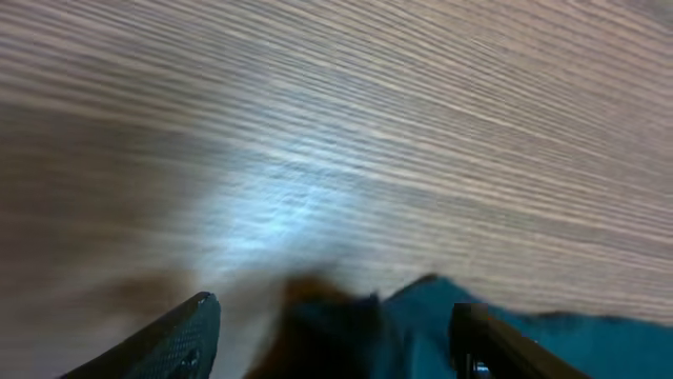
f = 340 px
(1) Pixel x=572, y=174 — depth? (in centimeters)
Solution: 20 centimeters
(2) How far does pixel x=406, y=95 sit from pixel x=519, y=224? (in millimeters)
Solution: 94 millimeters
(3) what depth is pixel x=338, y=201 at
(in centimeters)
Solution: 14 centimeters
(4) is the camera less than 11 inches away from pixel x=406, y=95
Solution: Yes
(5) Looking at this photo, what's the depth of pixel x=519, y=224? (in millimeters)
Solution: 182 millimeters
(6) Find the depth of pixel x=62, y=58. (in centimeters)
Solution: 11 centimeters
